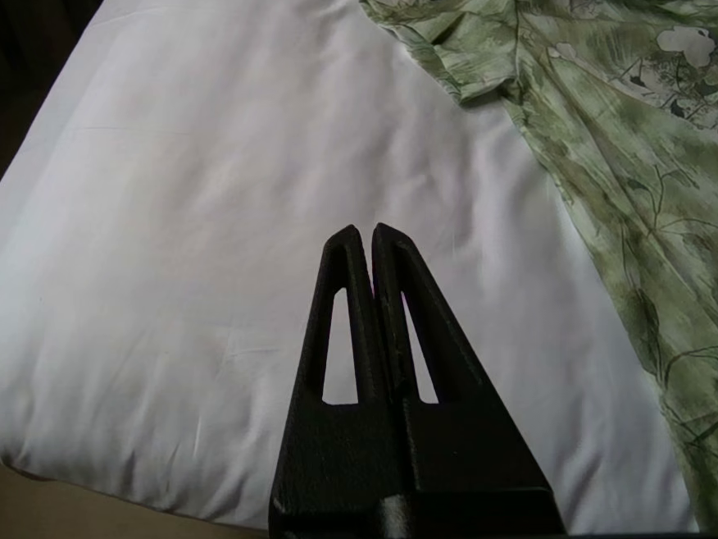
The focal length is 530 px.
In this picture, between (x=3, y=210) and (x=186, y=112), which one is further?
(x=186, y=112)

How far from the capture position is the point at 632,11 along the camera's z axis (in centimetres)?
51.7

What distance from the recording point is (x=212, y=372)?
0.908 ft

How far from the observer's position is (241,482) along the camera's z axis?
257mm

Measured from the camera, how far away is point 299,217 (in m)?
0.348

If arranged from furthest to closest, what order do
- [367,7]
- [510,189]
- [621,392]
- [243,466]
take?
[367,7] → [510,189] → [621,392] → [243,466]

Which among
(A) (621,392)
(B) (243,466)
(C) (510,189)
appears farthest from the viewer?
(C) (510,189)

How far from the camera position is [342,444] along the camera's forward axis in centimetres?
7.7

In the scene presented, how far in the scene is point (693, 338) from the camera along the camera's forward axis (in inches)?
13.19

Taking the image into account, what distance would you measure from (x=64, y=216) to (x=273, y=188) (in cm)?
13.2

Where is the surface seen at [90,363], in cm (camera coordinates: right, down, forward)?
(-14.0, 4.9, 26.5)

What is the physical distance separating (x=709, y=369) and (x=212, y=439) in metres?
0.286

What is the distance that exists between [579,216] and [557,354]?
0.102m

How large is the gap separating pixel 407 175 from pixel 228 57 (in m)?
0.187

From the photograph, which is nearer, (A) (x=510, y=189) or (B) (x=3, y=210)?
(B) (x=3, y=210)

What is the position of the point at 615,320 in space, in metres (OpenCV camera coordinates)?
(0.157, 0.031, 0.340)

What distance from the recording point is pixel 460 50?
0.467 meters

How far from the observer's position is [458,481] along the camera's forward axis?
72 millimetres

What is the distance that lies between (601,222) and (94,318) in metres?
0.324

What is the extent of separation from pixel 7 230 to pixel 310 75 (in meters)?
0.259

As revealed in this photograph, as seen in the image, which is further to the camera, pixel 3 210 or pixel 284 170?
pixel 284 170

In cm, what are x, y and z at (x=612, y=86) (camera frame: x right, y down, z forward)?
(20.0, -14.6, 43.7)

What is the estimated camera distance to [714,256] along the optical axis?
1.223 feet
